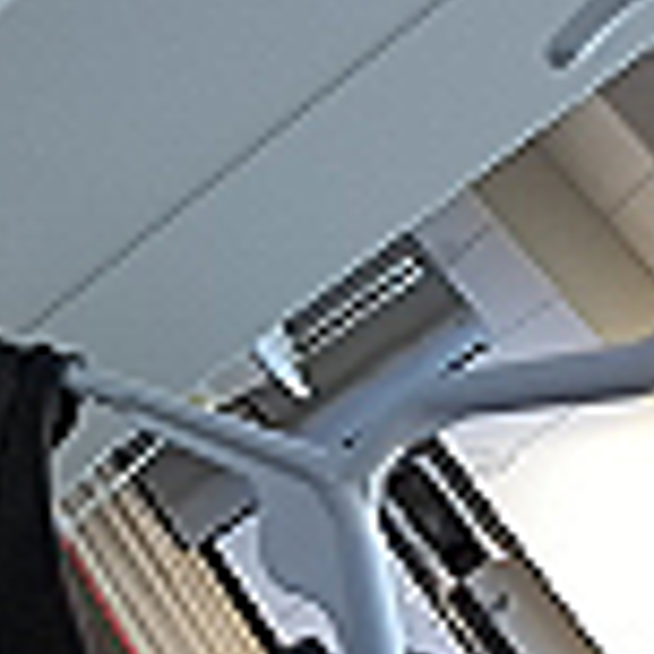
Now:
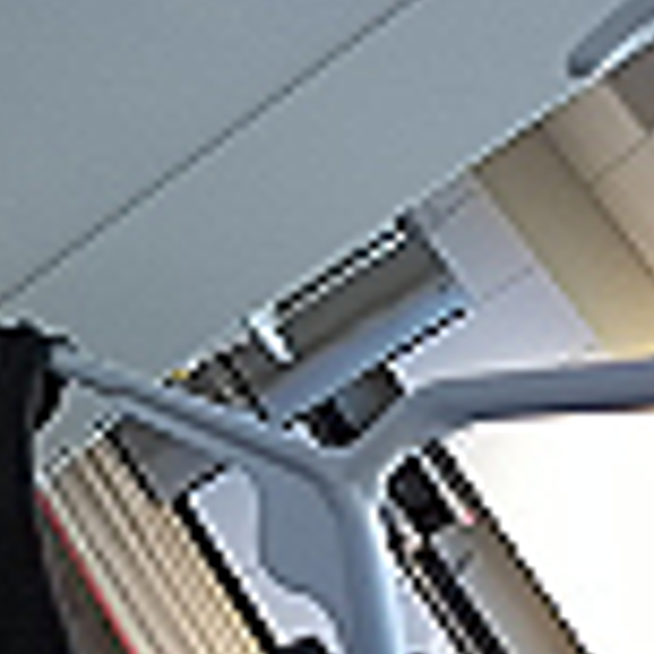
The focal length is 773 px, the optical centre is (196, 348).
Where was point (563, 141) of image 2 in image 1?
[575, 171]
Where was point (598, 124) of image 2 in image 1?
[607, 152]
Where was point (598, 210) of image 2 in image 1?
[615, 240]
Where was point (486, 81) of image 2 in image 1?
[459, 120]
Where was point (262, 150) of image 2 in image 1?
[250, 192]
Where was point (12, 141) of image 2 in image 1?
[17, 193]
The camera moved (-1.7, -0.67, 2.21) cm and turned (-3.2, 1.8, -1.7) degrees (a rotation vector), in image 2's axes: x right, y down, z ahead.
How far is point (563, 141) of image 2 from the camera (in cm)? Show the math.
Same point in image 1: (575, 171)
Lens distortion: small
Corrected for the turn = (575, 171) rotated by (3.2, -1.8, 1.7) degrees = (556, 139)
Disparity in x = 556 − 563 = -7 px, too small to triangulate
Depth by eye ≈ 361.3 cm
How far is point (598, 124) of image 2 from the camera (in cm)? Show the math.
Same point in image 1: (607, 152)
Lens distortion: small
Corrected for the turn = (607, 152) rotated by (3.2, -1.8, 1.7) degrees = (589, 121)
Disparity in x = 589 − 598 = -9 px, too small to triangulate
Depth by eye ≈ 332.5 cm
